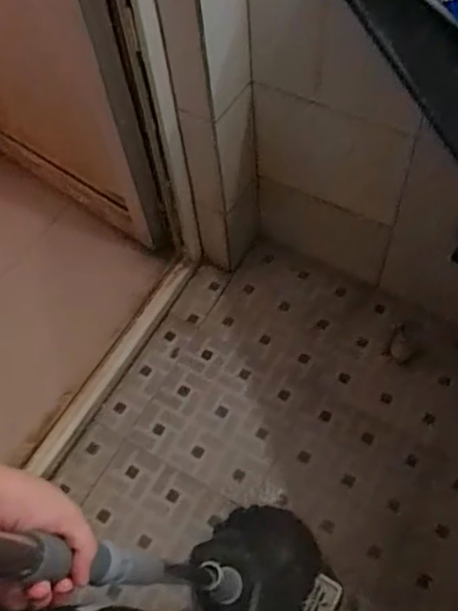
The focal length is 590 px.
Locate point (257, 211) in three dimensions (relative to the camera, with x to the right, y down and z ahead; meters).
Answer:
(0.067, -0.223, 1.384)

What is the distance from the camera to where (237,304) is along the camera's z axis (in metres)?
1.439

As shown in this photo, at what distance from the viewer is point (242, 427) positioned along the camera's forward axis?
50.77 inches

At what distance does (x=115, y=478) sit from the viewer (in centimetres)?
125.2

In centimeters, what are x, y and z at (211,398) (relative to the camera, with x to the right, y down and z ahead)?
(-4.0, 20.8, 133.1)

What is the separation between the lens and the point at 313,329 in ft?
4.582

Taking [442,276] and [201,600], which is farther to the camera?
[442,276]

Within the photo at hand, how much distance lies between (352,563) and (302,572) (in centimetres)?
10.0

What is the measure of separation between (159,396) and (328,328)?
423 mm

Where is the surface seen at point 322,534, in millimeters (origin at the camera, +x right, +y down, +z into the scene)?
(186, 452, 1168)

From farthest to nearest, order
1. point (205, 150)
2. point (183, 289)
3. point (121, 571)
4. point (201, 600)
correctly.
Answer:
point (183, 289) > point (205, 150) > point (201, 600) > point (121, 571)

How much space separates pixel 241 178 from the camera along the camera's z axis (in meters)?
1.325

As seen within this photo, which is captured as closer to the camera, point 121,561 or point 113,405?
point 121,561

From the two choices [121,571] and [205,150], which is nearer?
[121,571]

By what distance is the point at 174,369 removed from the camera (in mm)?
1370

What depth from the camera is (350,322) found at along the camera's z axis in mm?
1393

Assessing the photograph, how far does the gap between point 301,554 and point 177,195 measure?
2.681 ft

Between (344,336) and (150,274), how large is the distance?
19.82 inches

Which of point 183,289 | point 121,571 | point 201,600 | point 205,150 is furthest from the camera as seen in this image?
point 183,289

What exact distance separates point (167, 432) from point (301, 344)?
36.6cm

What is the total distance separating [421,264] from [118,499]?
32.78 inches

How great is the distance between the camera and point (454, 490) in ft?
3.952

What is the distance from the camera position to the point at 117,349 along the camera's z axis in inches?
54.83
